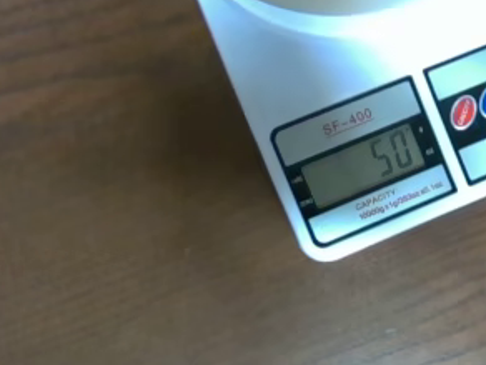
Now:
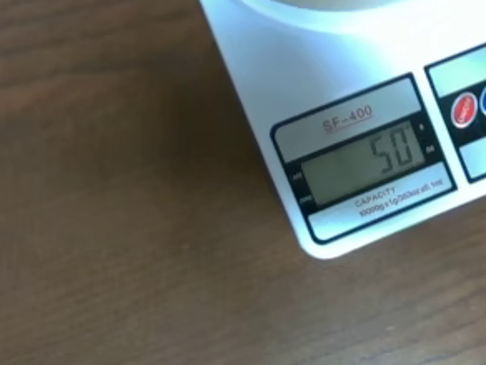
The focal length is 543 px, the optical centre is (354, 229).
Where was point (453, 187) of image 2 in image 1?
[453, 189]
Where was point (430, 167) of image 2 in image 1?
[429, 170]
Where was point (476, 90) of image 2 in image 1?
[475, 93]
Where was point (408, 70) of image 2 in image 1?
[407, 74]
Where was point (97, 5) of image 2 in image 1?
[97, 11]
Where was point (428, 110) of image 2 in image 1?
[427, 113]
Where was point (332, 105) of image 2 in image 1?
[331, 109]
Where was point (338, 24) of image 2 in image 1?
[337, 28]
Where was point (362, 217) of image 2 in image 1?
[362, 220]
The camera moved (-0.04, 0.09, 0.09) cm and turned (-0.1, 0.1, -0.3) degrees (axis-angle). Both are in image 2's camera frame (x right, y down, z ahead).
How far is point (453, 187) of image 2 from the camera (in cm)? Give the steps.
Same point in image 1: (453, 189)
Lens distortion: small
Without the rotation = (453, 189) rotated by (0.1, -0.1, 0.3) degrees = (452, 189)
Disparity in y = 189 − 187 = 2 px, too small to triangulate
Estimated depth ≈ 23.8 cm
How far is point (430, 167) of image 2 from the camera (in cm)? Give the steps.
Same point in image 1: (429, 170)
Lens distortion: small
Without the rotation = (429, 170) rotated by (0.1, -0.1, 0.3) degrees = (428, 169)
Disparity in x = 428 − 430 = -2 px, too small to triangulate
Estimated depth ≈ 23.7 cm
